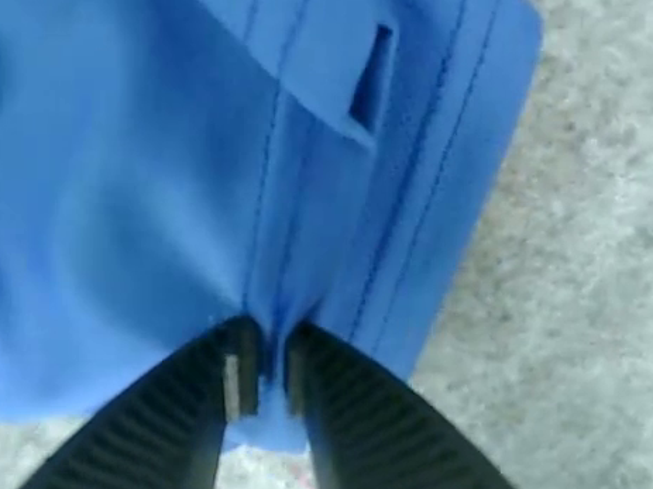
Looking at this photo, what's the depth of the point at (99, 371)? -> ~13.3 centimetres
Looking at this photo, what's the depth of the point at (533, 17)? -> ~11.6 centimetres
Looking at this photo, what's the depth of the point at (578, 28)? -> ~12.2 centimetres
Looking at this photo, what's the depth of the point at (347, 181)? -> ~12.3 centimetres
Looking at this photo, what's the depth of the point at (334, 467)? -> ~9.2 centimetres
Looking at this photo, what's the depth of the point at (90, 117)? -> ~11.5 centimetres
